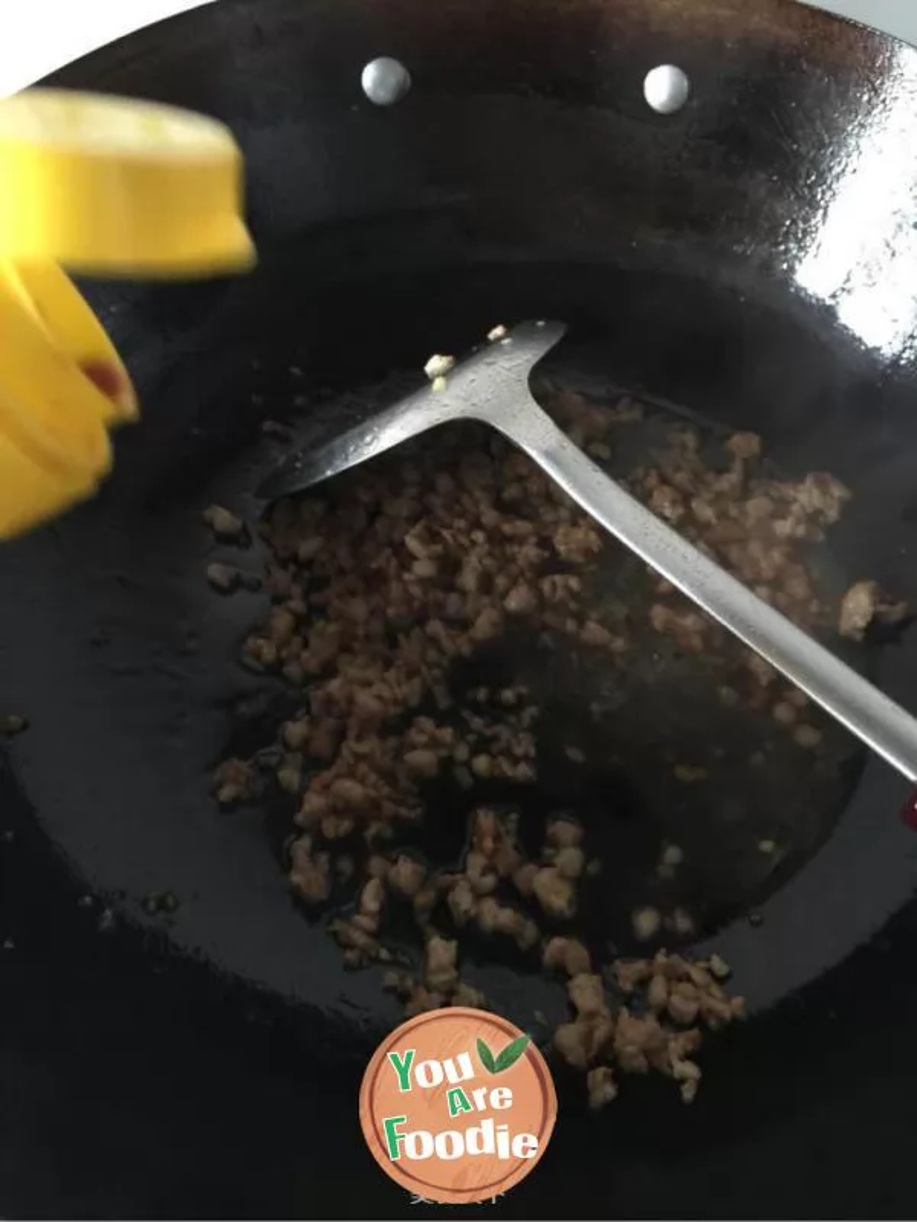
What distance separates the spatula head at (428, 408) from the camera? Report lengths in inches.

about 19.5 inches

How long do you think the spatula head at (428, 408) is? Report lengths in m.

about 0.095 meters

